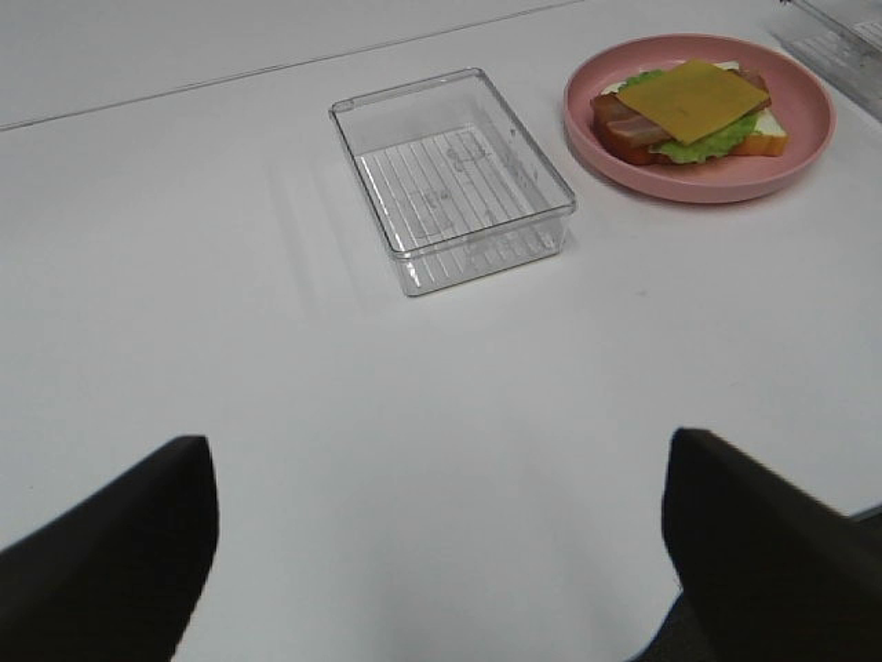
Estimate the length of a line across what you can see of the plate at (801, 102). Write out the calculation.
Real size: about 20.6 cm
Edge pixels: (564, 118), (834, 118)
Size in pixels = 834 - 564 = 270 px
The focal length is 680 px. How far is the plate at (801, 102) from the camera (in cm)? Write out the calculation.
Distance from the camera = focal length * real size / size in pixels = 680 * 20.6 / 270 = 51.9 cm
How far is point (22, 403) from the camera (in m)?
0.44
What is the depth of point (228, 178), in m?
0.57
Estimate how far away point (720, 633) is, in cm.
10.3
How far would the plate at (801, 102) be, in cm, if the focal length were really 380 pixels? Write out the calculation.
Distance from the camera = focal length * real size / size in pixels = 380 * 20.6 / 270 = 29.0 cm
